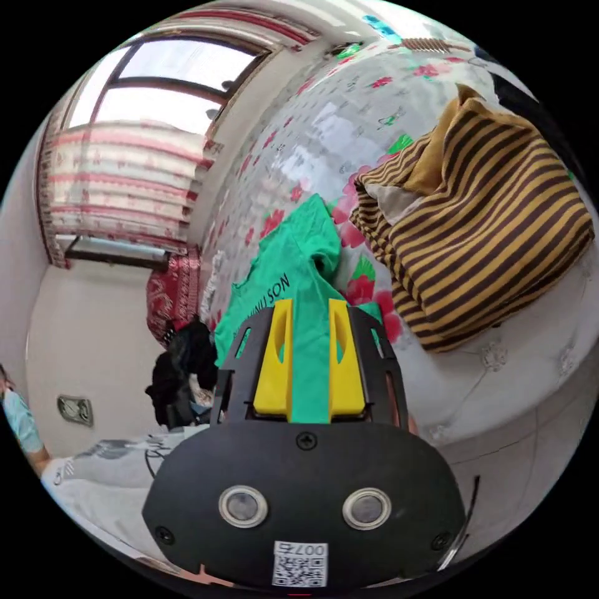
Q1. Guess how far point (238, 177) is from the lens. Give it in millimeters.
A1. Approx. 1097 millimeters

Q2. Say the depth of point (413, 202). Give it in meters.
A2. Approx. 0.159 meters

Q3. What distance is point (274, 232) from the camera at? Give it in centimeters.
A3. Approx. 47.8 centimeters

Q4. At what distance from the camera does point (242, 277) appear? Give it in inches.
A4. Approx. 25.6 inches

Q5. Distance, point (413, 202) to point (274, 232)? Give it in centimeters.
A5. Approx. 39.2 centimeters

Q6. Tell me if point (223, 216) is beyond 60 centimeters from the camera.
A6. Yes

